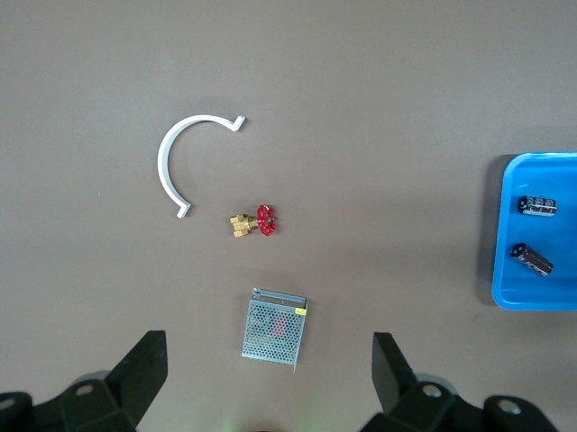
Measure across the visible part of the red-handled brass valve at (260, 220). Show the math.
Physical size ~ 7.1 cm
Edge pixels: (234, 228), (275, 217)
Apparent size = sqrt((275 - 234)**2 + (228 - 217)**2) = 42 px
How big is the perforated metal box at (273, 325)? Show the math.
Physical size ~ 12.2 cm
Edge pixels: (267, 360), (280, 293)
Apparent size = sqrt((280 - 267)**2 + (360 - 293)**2) = 68 px
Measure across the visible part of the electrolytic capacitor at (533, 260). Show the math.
Physical size ~ 7.1 cm
Edge pixels: (513, 246), (549, 272)
Apparent size = sqrt((549 - 513)**2 + (272 - 246)**2) = 44 px
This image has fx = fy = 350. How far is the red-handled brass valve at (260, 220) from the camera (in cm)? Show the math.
Depth = focal length * physical size / apparent size = 350 * 7.1 / 42 = 59.2 cm
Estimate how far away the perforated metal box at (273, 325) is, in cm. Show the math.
Depth = focal length * physical size / apparent size = 350 * 12.2 / 68 = 62.8 cm
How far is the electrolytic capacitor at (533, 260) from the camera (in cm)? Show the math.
Depth = focal length * physical size / apparent size = 350 * 7.1 / 44 = 56.5 cm
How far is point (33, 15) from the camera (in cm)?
56.0
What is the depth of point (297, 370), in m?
0.660
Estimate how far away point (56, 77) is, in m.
0.577
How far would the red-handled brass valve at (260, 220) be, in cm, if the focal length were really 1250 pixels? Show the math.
Depth = focal length * physical size / apparent size = 1250 * 7.1 / 42 = 211.3 cm
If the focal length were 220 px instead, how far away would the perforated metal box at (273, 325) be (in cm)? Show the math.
Depth = focal length * physical size / apparent size = 220 * 12.2 / 68 = 39.5 cm
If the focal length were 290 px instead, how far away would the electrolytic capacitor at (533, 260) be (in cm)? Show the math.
Depth = focal length * physical size / apparent size = 290 * 7.1 / 44 = 46.8 cm
